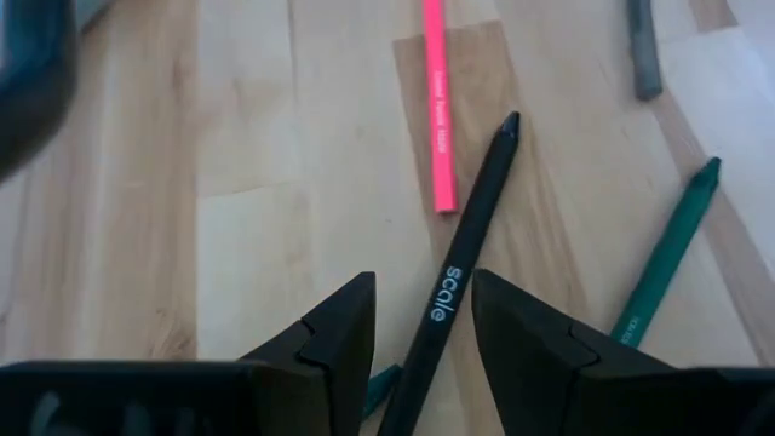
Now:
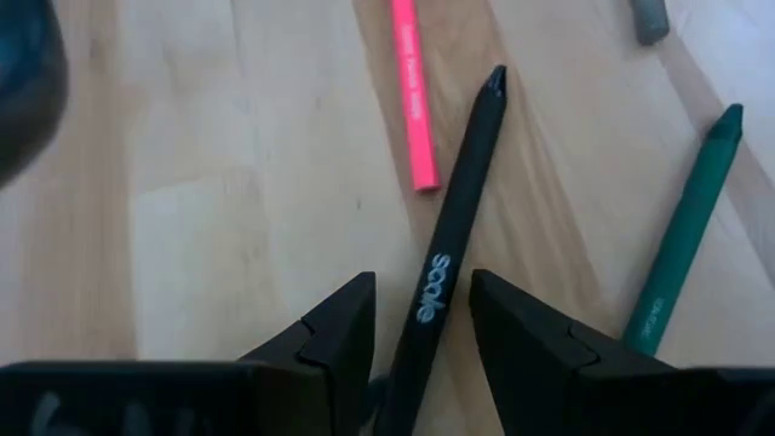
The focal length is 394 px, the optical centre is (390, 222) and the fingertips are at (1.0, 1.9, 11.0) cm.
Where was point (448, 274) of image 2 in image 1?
[459, 283]
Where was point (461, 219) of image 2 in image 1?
[473, 238]
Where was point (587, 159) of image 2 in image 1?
[585, 195]
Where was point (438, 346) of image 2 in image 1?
[446, 344]
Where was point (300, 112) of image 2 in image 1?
[343, 140]
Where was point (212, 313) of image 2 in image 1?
[260, 305]
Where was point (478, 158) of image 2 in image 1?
[491, 188]
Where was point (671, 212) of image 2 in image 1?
[653, 246]
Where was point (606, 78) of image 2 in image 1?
[606, 127]
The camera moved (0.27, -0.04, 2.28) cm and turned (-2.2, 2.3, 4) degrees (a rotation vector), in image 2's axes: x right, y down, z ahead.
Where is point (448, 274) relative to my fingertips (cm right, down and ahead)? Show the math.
Match in image 1: (459, 283)
Lens distortion: small
With the camera's turn undone = (459, 283) rotated by (2.2, -2.3, -4) degrees = (446, 263)
Parallax in y = 263 − 274 = -11 px
Pixels from centre = 263 − 222 = 41 px
Depth = (focal length × move down − pixels from centre × move ahead) ÷ parallax = (394 × (-0.04) − 41 × 2.28) ÷ (-11) = (-15.76 − 93.48) ÷ (-11) = -109.24 ÷ (-11) = 9.9 cm
Right of the camera = (x − centre x) × depth ÷ focal length = (448 − 390) × 9.9 ÷ 394 = 1.5 cm
Down from the camera = (y − centre y) × depth ÷ focal length = (274 − 222) × 9.9 ÷ 394 = 1.3 cm
Offset = (right, down, depth) − fingertips = (1.5, 1.3, 9.9) − (1.0, 1.9, 11.0) = (0.5, -0.6, -1.1) cm
If I closed now, would that point be between the fingertips? yes
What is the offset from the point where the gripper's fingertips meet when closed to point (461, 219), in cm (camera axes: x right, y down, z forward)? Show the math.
Match in image 1: (473, 238)
Lens distortion: small
With the camera's turn undone = (473, 238) rotated by (2.2, -2.3, -4) degrees = (457, 218)
Parallax in x = 457 − 461 = -4 px, too small to triangulate
Estimated depth ≈ 11.0 cm
Right of the camera = (x − centre x) × depth ÷ focal length = (461 − 390) × 11.0 ÷ 394 = 2.0 cm
Down from the camera = (y − centre y) × depth ÷ focal length = (219 − 222) × 11.0 ÷ 394 = -0.1 cm
Offset = (right, down, depth) − fingertips = (2.0, -0.1, 11.0) − (1.0, 1.9, 11.0) = (1.0, -2.0, 0.0) cm
If I closed now, would that point be between the fingertips? no
